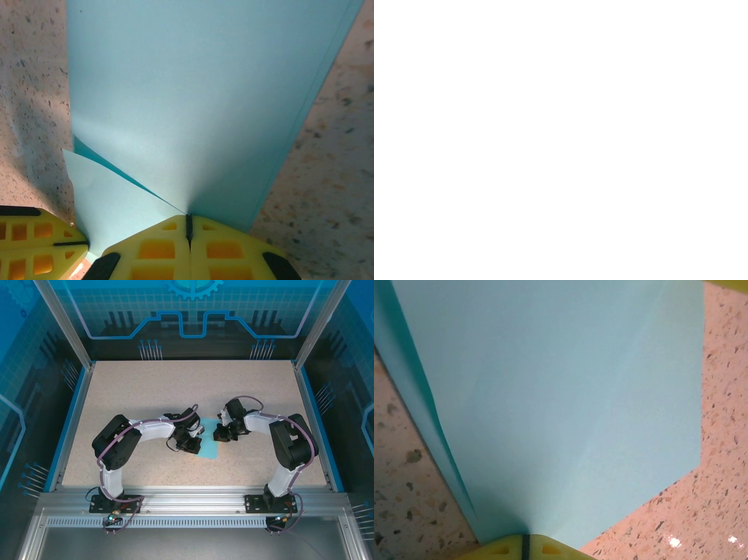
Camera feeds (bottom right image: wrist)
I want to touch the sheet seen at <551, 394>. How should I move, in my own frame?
0.7 cm right, 4.9 cm up, 1.0 cm forward
